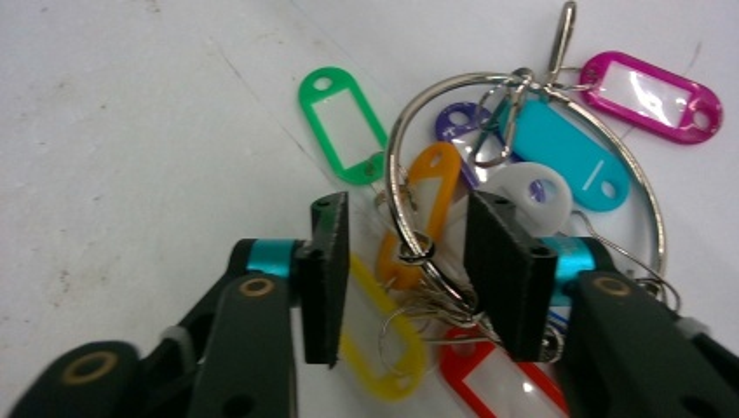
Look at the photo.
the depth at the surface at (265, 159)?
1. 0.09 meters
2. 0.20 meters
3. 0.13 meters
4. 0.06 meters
3.
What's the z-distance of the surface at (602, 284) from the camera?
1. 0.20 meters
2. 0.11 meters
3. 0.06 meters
3.
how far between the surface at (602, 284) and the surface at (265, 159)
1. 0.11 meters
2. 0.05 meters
1.
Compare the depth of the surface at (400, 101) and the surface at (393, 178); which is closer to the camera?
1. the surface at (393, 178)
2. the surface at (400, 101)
1.
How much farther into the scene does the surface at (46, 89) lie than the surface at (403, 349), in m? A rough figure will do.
0.03 meters.
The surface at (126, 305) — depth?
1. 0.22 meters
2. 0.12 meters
2.
